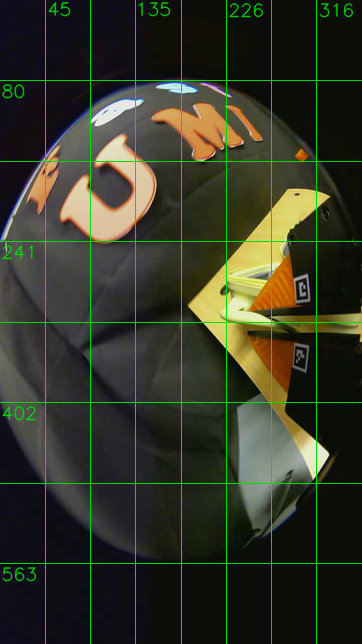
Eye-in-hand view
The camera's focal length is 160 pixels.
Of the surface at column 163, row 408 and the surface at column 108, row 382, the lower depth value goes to the surface at column 108, row 382.
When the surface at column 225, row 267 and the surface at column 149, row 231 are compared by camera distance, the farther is the surface at column 225, row 267.
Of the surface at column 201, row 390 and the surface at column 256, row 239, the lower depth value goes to the surface at column 256, row 239.
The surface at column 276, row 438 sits 64 cm from the camera.
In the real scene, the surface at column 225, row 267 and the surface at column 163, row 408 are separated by 68 cm, point to point.
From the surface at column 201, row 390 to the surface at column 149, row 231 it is 74 cm.
